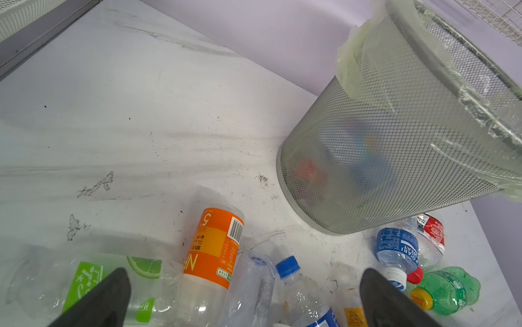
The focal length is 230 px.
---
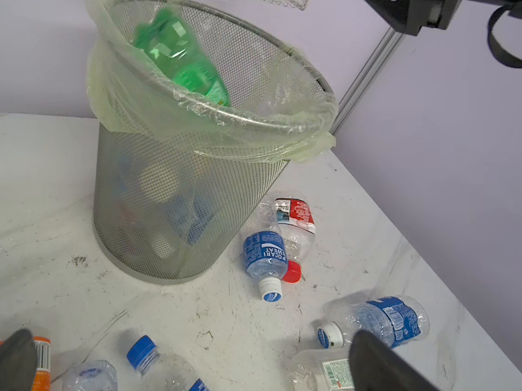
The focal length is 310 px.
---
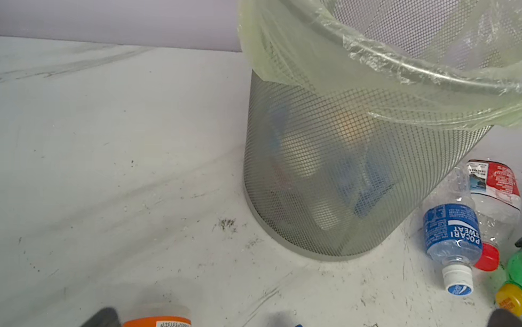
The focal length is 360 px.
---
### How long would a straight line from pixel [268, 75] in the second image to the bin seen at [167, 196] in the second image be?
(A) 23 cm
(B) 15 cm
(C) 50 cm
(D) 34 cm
A

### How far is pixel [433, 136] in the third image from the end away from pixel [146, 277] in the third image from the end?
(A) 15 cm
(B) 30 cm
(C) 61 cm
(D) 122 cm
B

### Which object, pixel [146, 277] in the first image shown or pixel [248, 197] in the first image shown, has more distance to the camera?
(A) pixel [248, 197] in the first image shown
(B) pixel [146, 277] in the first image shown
A

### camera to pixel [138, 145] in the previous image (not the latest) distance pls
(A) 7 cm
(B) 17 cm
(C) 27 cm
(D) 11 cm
C

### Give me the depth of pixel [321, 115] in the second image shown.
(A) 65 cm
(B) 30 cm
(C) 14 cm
B

